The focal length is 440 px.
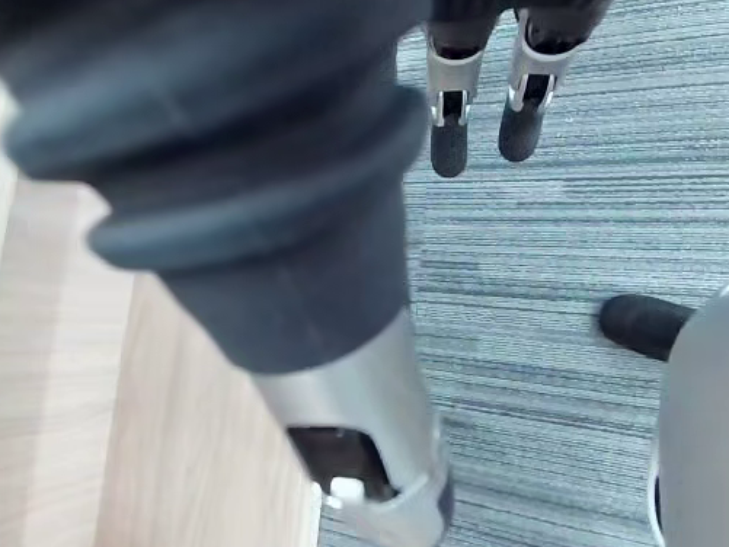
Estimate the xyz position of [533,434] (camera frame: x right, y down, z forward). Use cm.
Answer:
(21.1, 20.1, 54.2)

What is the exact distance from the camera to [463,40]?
0.356 feet

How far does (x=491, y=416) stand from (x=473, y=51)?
517 millimetres

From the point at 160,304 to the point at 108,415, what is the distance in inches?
7.51

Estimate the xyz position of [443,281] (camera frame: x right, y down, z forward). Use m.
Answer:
(0.110, 0.011, 0.614)

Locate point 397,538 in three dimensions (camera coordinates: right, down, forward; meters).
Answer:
(0.007, 0.052, 0.087)

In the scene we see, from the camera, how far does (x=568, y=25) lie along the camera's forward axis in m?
0.114

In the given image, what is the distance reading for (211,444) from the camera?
0.646 meters

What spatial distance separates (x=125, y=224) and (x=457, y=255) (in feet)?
1.918

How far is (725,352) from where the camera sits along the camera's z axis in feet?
0.487

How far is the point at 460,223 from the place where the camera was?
2.016ft

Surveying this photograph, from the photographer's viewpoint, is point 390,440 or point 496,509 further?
point 496,509

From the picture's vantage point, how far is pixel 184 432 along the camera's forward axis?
0.667 meters

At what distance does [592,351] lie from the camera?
20.75 inches

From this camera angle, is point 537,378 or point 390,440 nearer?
point 390,440

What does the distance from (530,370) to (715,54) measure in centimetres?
44.7

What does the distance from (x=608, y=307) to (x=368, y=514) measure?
0.529 m

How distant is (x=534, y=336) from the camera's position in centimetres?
55.6

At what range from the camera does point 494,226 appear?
595mm

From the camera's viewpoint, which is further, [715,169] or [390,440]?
[715,169]

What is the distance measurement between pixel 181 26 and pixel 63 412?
2.549 ft
